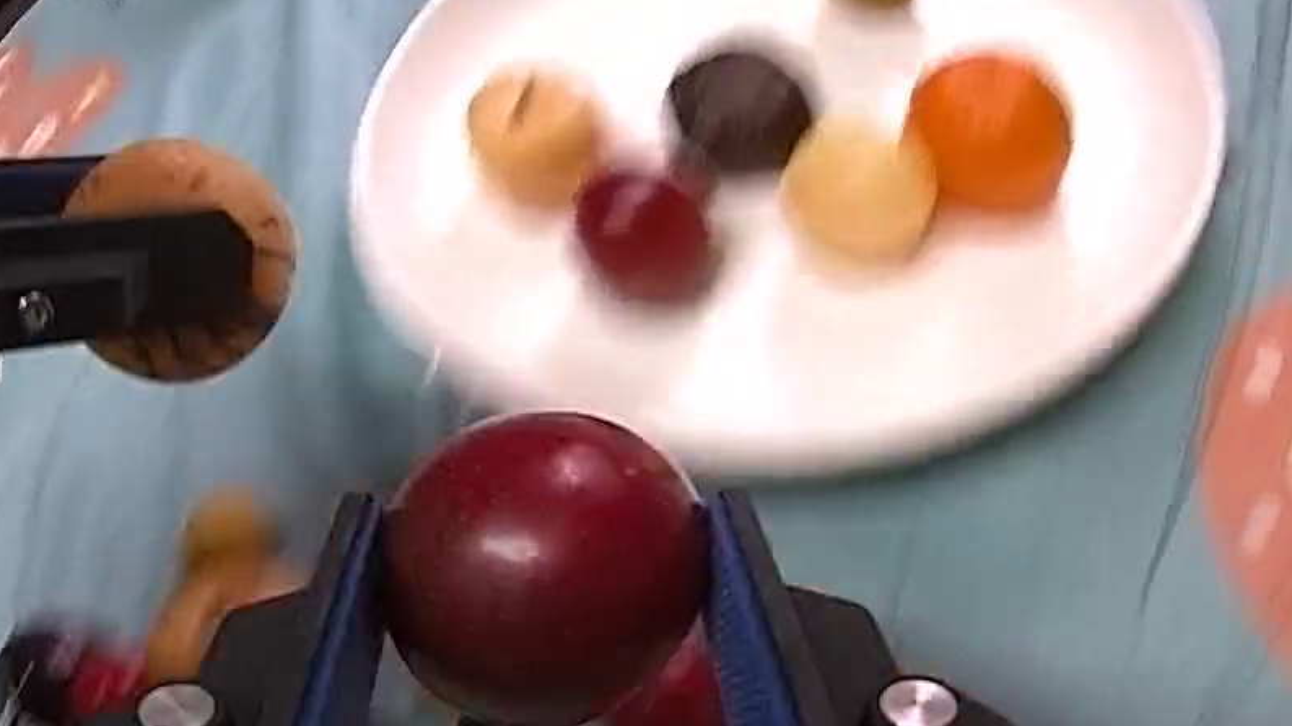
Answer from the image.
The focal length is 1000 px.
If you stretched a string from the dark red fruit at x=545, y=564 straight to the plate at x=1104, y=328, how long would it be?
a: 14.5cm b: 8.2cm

a

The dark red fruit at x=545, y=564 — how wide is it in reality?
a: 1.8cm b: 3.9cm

b

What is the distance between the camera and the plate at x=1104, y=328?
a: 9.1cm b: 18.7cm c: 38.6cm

b

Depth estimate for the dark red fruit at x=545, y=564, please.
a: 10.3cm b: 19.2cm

a

